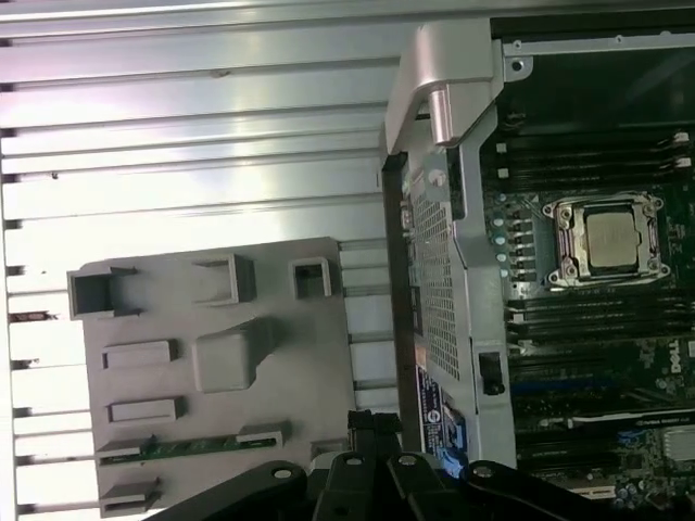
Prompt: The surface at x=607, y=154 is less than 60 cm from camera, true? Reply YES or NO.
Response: YES

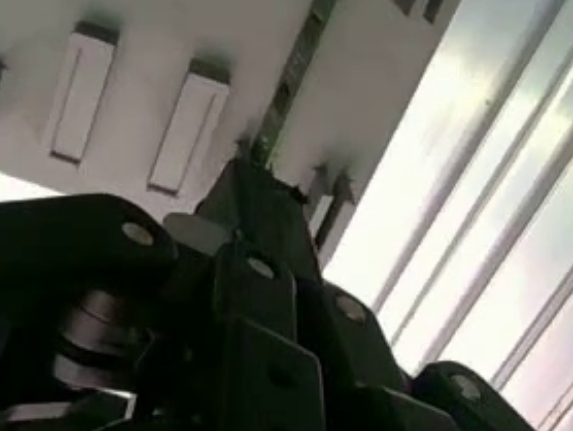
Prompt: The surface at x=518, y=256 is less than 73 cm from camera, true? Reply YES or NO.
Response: YES

